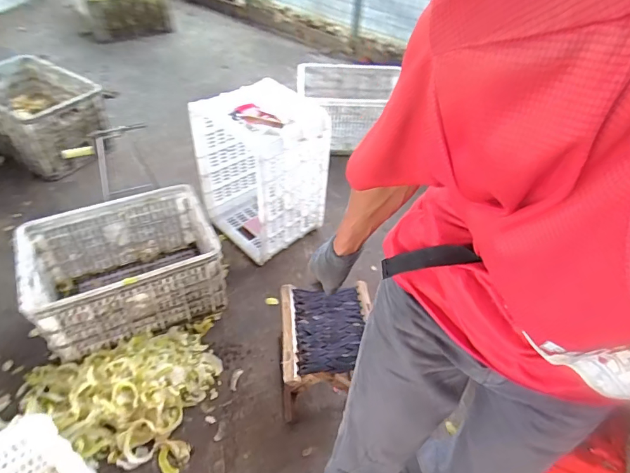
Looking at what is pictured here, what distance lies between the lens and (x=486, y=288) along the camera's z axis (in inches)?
19.05

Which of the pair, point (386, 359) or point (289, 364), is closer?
point (386, 359)

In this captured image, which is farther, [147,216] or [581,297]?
[147,216]

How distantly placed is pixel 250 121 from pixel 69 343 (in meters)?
0.805

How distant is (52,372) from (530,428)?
121.1 centimetres

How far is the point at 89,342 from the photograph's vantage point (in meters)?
1.216

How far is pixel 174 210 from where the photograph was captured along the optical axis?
4.754 feet

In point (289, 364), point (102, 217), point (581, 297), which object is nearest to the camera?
point (581, 297)

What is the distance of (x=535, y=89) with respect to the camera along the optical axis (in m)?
0.205

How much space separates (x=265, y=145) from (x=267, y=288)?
48.2 cm

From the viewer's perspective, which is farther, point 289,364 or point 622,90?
point 289,364

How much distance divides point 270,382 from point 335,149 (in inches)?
44.32

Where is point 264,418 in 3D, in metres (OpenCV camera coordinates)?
(-0.136, 0.493, 1.160)

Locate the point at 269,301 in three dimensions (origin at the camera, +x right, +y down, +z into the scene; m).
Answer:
(-0.150, 0.215, 1.418)

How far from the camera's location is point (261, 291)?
144.0 centimetres

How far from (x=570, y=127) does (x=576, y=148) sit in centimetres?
1.1

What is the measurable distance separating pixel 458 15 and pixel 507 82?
45mm

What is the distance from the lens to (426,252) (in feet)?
1.653

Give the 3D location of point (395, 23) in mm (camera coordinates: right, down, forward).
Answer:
(481, -1265, 2548)

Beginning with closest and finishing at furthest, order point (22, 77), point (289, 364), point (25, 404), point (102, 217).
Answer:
point (289, 364)
point (25, 404)
point (102, 217)
point (22, 77)

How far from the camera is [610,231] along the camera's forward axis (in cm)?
22.5

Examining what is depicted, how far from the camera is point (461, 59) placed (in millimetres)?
222

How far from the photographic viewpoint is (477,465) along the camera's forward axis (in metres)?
0.651
